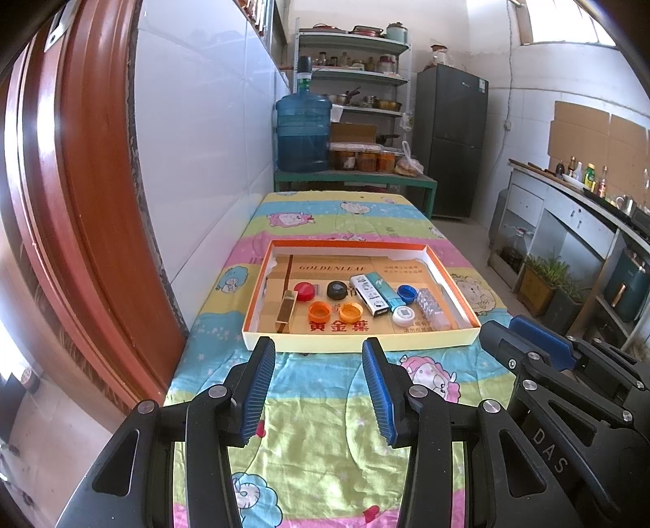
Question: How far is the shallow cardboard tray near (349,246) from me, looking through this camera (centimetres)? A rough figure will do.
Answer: 46 centimetres

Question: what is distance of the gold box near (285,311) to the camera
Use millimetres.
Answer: 317 millimetres

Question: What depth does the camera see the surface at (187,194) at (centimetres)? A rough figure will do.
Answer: 29 centimetres

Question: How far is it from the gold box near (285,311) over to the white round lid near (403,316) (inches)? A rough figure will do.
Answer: 6 inches

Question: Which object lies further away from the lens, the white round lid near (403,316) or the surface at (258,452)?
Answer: The white round lid near (403,316)

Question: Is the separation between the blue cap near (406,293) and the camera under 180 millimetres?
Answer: No

